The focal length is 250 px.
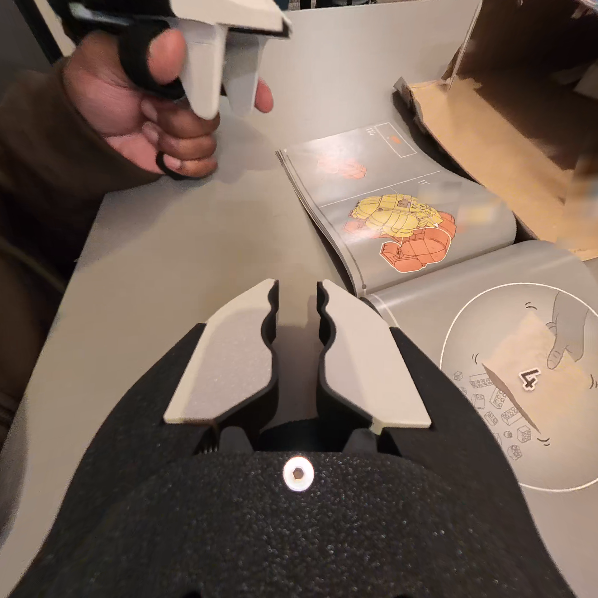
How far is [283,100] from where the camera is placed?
0.294 meters

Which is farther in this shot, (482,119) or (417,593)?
(482,119)

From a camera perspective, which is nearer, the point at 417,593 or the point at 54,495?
the point at 417,593

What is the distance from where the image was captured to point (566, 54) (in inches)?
11.79

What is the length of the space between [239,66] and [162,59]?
0.054 meters

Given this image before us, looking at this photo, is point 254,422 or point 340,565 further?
point 254,422

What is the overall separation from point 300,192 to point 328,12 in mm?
394

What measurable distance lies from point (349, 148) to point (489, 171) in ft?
0.423

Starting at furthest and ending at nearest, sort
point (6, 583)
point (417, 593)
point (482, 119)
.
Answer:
point (482, 119), point (6, 583), point (417, 593)

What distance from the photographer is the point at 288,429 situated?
0.146 m

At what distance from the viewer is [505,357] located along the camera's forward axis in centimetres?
13.9

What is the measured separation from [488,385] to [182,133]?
267mm

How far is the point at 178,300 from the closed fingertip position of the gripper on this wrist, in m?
0.099

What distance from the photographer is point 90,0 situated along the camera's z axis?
134mm

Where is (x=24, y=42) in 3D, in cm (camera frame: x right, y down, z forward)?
(-43.7, -40.9, 40.0)

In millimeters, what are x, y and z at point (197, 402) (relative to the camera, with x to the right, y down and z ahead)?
(-27, 27, 66)

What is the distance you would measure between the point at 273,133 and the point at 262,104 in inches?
3.50

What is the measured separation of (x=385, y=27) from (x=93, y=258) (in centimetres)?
49.1

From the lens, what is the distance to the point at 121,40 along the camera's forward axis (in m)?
0.141

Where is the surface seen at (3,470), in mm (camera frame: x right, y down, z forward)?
(-168, 98, 143)

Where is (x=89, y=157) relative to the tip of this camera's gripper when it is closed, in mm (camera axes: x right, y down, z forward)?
(-182, -115, 74)

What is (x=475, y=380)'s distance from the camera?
137mm

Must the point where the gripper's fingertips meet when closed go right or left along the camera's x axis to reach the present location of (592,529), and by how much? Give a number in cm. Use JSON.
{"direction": "right", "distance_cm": 14.1}

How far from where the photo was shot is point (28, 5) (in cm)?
37.6

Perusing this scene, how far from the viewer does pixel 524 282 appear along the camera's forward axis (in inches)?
5.76

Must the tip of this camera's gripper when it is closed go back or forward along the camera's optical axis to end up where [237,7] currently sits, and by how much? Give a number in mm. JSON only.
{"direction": "back", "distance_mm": 19}

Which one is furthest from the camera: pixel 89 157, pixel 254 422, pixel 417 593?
pixel 89 157
